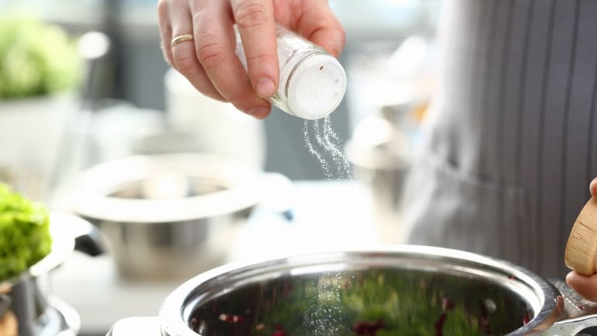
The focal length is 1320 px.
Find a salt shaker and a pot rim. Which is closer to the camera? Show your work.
Salt shaker: at (304, 77), depth ≈ 89.1 cm
Pot rim: at (166, 207), depth ≈ 151.6 cm
Compare the depths: 89.1 < 151.6
Answer: salt shaker
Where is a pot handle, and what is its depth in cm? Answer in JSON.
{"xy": [82, 233], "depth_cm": 107.9}
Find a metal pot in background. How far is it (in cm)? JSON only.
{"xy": [170, 210], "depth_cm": 150.9}
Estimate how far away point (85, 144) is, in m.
2.037
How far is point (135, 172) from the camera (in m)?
1.650
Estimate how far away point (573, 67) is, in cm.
112.7
